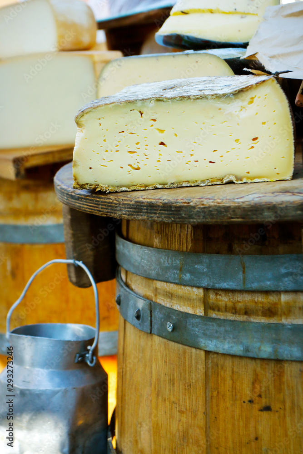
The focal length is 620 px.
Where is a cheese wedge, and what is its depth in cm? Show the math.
Location: (186, 135)
Endpoints: (75, 146), (291, 124)
Span in the image = √((291 − 75)² + (146 − 124)²) = 217 px
Actual span ≈ 21.0 cm
Depth = focal length × actual span ÷ span in the image = 620 × 21.0 ÷ 217 = 60.0 cm
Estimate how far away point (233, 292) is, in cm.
56.1
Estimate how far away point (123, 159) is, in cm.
61.1
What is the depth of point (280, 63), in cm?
64.1
